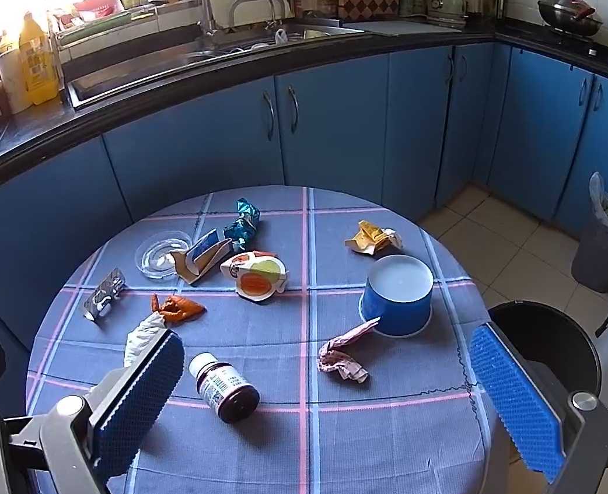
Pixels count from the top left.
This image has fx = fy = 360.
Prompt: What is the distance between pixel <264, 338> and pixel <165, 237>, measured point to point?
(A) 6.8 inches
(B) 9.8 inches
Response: (B) 9.8 inches

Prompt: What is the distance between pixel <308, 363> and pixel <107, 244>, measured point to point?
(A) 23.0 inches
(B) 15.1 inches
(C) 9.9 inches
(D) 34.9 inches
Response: (B) 15.1 inches

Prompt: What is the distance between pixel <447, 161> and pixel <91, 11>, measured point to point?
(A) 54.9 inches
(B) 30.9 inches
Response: (A) 54.9 inches

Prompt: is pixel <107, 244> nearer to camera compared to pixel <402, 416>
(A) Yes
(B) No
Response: (B) No

